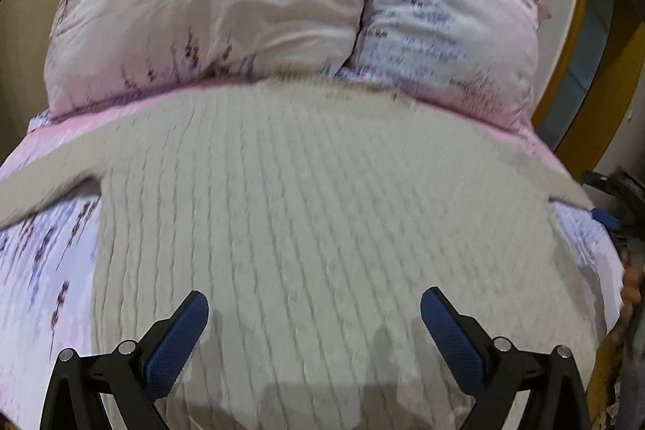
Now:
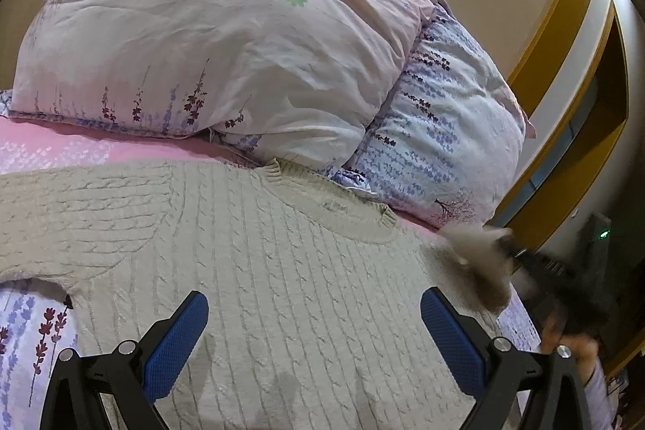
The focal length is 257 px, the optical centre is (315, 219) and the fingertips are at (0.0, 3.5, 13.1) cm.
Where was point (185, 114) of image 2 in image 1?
[188, 61]
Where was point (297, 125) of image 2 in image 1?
[280, 37]
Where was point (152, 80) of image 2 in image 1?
[154, 45]
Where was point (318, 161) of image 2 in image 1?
[313, 62]
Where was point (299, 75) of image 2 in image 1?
[264, 0]
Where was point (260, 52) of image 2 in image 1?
out of view
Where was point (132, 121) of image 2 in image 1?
[150, 81]
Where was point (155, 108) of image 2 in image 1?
[163, 64]
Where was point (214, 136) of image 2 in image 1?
[221, 72]
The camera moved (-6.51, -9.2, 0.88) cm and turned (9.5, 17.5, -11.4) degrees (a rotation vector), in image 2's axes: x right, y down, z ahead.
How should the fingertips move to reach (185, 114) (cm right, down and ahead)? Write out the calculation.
Match in image 1: (188, 61)
Lens distortion: too large to triangulate
Estimated depth ≈ 22.7 cm
Right of the camera ≈ -13.5 cm
Down from the camera ≈ -10.9 cm
Offset = (right, down, depth) - fingertips = (-13.5, -10.9, 22.7) - (0.0, 3.5, 13.1) = (-13.5, -14.4, 9.6) cm
Is that point where the fingertips would close? no
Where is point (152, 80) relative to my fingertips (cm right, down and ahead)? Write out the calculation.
Match in image 1: (154, 45)
Lens distortion: too large to triangulate
Estimated depth ≈ 18.1 cm
Right of the camera ≈ -15.3 cm
Down from the camera ≈ -13.1 cm
Offset = (right, down, depth) - fingertips = (-15.3, -13.1, 18.1) - (0.0, 3.5, 13.1) = (-15.3, -16.6, 5.0) cm
Is that point where the fingertips would close? no
